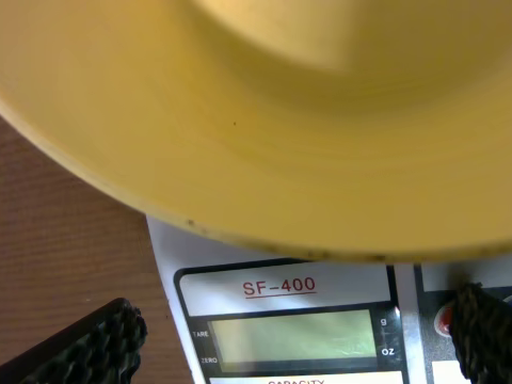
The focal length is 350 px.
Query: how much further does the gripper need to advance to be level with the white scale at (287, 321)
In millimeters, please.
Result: 8 millimeters
